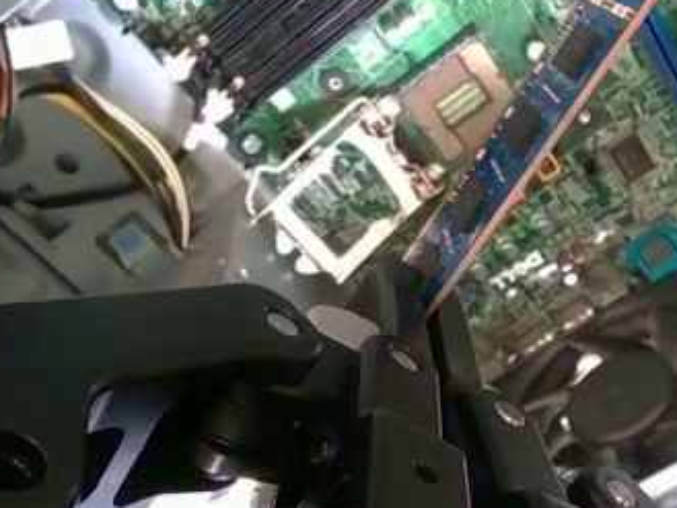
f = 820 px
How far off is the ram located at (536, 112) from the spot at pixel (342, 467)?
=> My estimate is 7.5 cm.
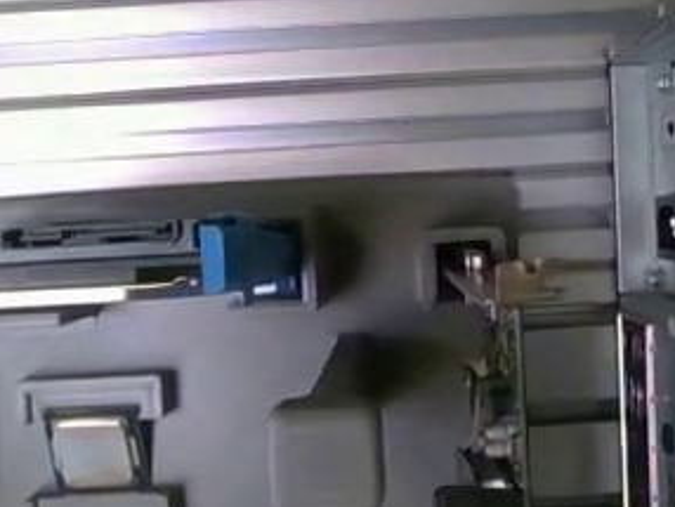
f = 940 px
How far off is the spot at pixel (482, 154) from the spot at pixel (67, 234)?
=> My estimate is 19.2 cm.
